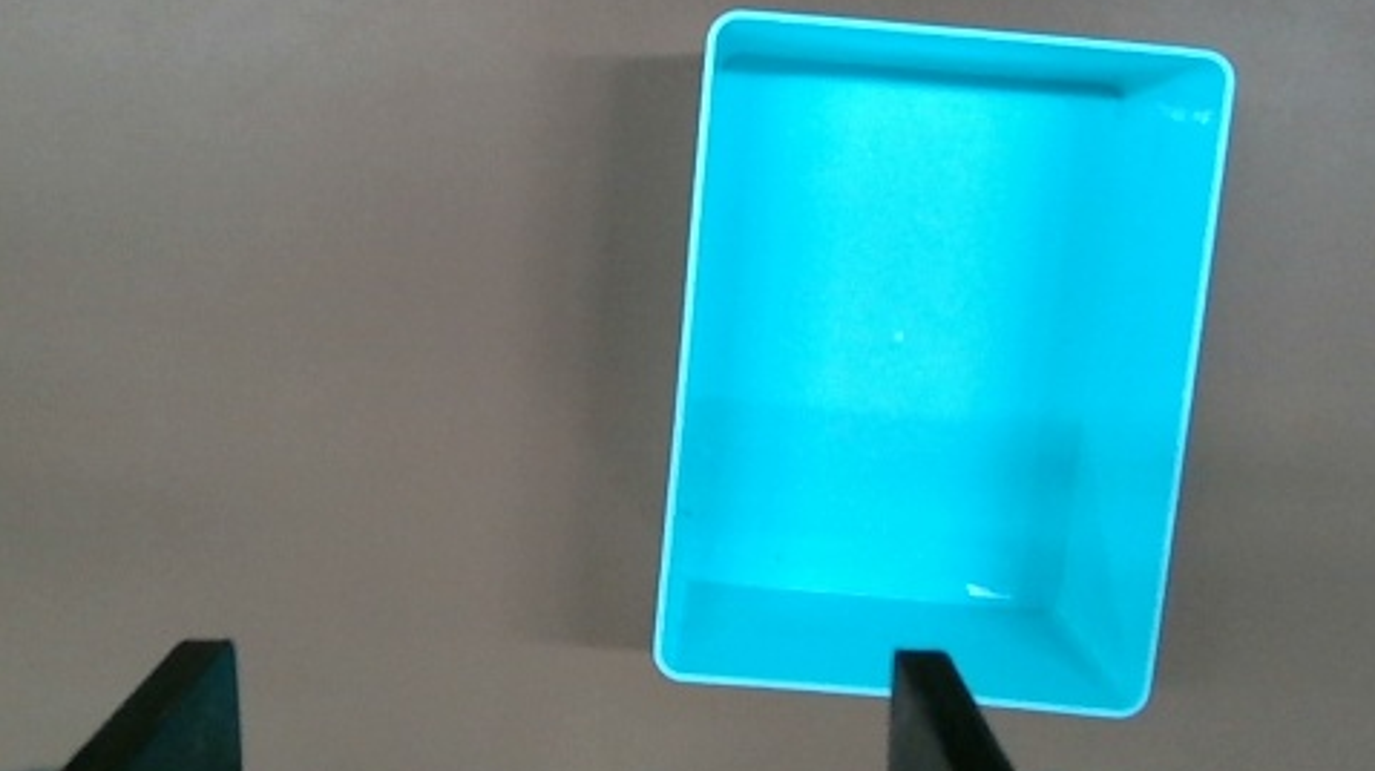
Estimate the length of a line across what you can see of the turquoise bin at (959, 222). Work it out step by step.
Real size ~ 25.9 cm
Opposite edges: (683, 342), (1191, 386)
Size in the image = sqrt((1191 - 683)**2 + (386 - 342)**2) = 510 px
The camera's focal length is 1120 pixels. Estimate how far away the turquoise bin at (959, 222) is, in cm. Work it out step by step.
Depth = focal length * real size / size in the image = 1120 * 25.9 / 510 = 56.9 cm
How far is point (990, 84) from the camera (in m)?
0.608
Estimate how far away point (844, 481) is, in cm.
63.0
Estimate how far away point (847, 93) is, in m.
0.609
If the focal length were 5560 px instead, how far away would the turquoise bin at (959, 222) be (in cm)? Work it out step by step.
Depth = focal length * real size / size in the image = 5560 * 25.9 / 510 = 282.4 cm
